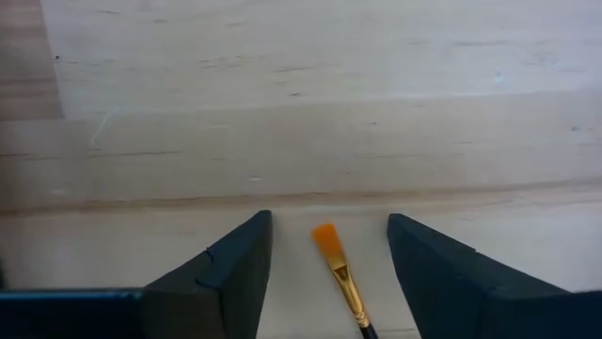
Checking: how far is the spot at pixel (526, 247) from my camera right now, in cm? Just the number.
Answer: 9
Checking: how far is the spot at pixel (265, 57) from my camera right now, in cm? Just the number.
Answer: 9
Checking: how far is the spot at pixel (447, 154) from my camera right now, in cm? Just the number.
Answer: 9
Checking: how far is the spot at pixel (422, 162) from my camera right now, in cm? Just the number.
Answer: 9
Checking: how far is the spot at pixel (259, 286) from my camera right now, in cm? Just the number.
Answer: 9
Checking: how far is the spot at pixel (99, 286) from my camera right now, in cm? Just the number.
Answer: 11
